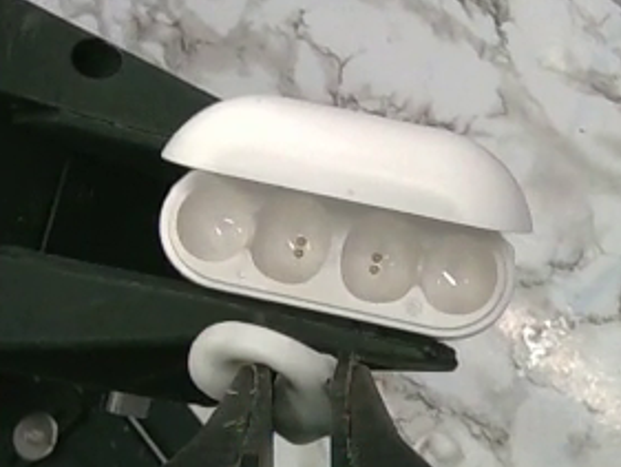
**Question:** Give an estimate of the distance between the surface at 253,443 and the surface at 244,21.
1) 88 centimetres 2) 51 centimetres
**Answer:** 2

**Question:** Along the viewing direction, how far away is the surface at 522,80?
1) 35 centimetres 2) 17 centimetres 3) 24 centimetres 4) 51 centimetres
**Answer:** 4

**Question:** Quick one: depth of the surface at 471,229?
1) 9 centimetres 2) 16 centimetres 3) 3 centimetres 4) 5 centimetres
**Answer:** 2

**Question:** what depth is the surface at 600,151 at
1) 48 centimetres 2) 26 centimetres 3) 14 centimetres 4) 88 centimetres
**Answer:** 1

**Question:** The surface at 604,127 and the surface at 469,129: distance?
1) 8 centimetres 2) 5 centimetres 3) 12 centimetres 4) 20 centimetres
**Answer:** 1

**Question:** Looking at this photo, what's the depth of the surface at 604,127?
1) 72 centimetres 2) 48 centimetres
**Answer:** 2

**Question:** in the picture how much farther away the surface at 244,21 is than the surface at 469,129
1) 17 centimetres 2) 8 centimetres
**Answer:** 2

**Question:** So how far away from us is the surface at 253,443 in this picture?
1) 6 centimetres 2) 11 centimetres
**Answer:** 2

